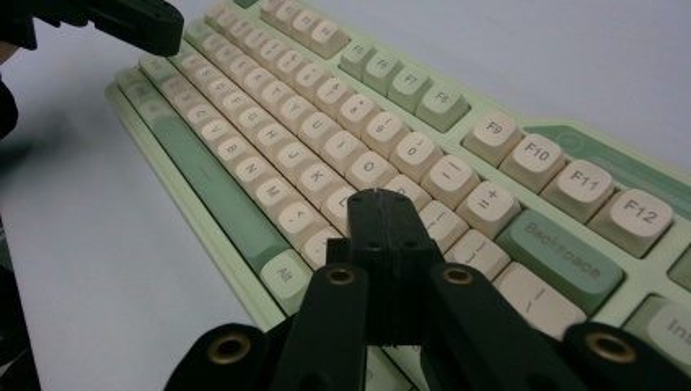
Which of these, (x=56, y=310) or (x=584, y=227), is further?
(x=56, y=310)

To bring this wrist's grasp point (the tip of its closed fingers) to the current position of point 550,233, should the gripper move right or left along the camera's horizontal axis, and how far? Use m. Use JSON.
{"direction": "right", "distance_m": 0.062}

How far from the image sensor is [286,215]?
0.151 metres

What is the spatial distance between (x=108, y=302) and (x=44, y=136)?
0.168 meters

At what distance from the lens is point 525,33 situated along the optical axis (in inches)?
8.93

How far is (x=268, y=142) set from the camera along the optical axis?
17.5cm

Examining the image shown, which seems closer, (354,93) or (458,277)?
(458,277)

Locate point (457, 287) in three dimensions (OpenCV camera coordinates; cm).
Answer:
(2.1, 1.7, 6.5)

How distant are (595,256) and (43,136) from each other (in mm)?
349

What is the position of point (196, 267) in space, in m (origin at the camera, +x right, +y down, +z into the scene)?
(-0.076, 0.037, 0.180)

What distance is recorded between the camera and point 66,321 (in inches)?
6.96

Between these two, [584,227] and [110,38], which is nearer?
[584,227]

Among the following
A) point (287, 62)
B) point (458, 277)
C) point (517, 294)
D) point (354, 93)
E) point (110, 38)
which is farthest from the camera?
point (110, 38)

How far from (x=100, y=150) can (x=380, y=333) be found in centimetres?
25.1

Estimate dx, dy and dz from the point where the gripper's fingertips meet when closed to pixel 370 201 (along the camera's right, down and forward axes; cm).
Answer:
(-0.1, -0.5, -1.2)

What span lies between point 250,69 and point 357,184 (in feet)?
0.357

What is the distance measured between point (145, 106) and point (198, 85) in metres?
0.034

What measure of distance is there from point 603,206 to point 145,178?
0.238 m

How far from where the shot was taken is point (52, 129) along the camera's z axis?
26.6 cm

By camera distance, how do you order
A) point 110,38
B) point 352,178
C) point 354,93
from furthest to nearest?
point 110,38 → point 354,93 → point 352,178

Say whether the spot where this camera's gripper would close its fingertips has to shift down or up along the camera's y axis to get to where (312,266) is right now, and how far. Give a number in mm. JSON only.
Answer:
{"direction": "down", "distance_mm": 22}

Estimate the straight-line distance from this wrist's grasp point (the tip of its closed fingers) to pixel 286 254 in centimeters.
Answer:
4.8

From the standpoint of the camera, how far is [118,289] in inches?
7.15

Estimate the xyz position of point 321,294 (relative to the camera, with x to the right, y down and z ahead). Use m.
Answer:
(-0.004, 0.018, 0.064)

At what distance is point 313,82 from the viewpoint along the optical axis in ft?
0.613

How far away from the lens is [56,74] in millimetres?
309

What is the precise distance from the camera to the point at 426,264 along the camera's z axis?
2.92 inches
